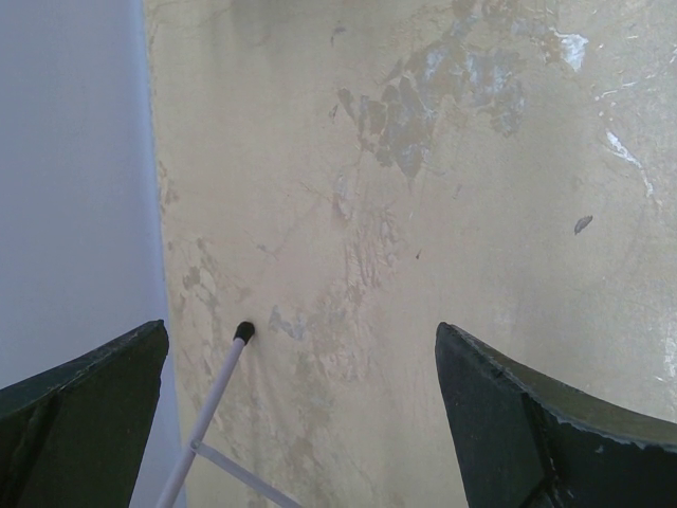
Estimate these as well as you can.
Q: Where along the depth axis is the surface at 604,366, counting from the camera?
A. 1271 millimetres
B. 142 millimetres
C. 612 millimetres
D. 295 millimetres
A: D. 295 millimetres
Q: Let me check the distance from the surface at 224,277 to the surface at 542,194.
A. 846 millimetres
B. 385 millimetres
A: B. 385 millimetres
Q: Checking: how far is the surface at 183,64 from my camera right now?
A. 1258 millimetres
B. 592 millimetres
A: B. 592 millimetres
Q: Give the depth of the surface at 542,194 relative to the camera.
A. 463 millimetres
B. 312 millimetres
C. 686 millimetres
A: B. 312 millimetres
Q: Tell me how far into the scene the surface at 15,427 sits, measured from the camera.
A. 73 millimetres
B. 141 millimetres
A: A. 73 millimetres
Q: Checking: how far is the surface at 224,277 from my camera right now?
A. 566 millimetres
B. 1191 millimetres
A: A. 566 millimetres
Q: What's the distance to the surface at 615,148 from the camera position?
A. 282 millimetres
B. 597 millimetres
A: A. 282 millimetres
